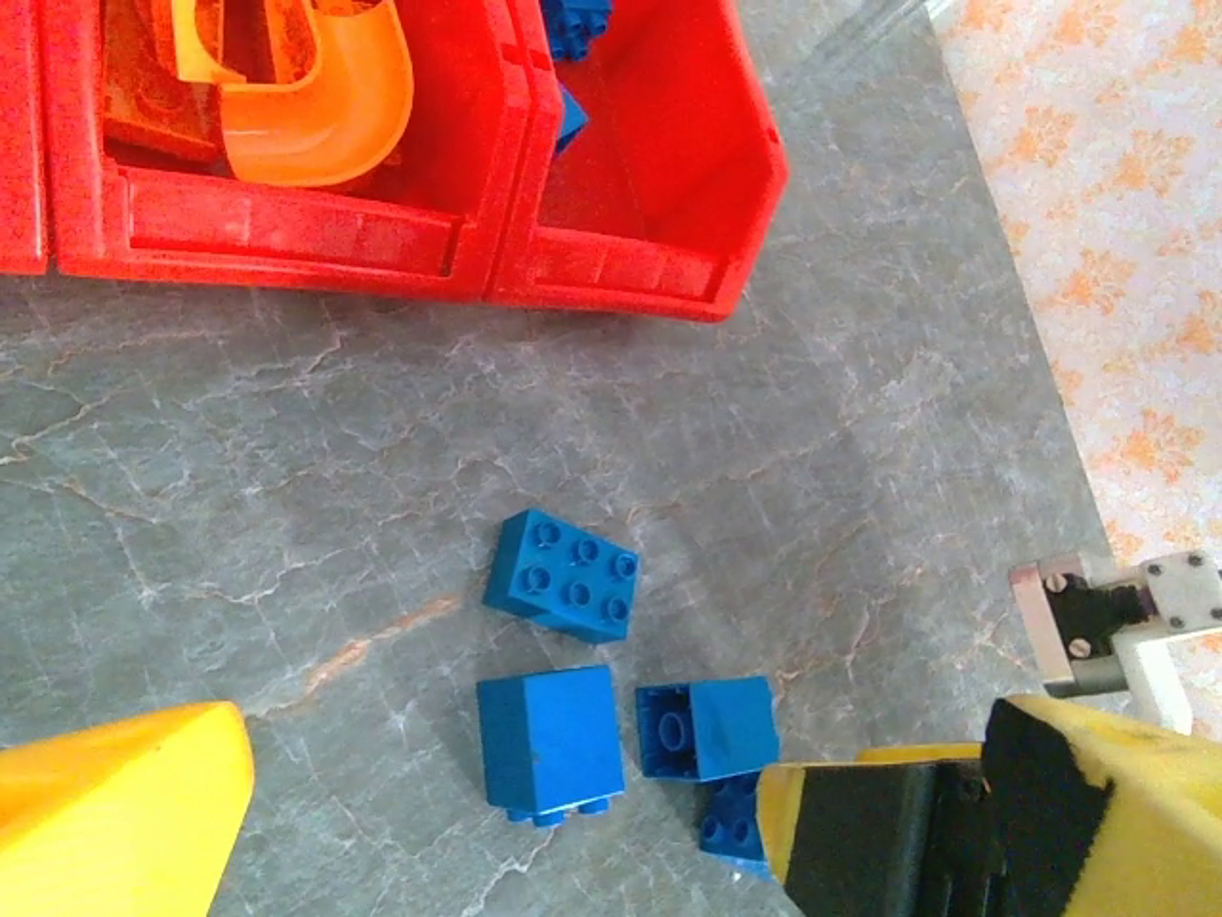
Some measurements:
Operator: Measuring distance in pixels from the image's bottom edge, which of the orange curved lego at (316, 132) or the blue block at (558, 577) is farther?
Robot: the orange curved lego
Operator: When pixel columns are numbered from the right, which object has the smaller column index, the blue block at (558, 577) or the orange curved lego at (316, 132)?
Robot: the blue block
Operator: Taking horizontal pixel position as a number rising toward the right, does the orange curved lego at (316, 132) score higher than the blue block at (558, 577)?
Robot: no
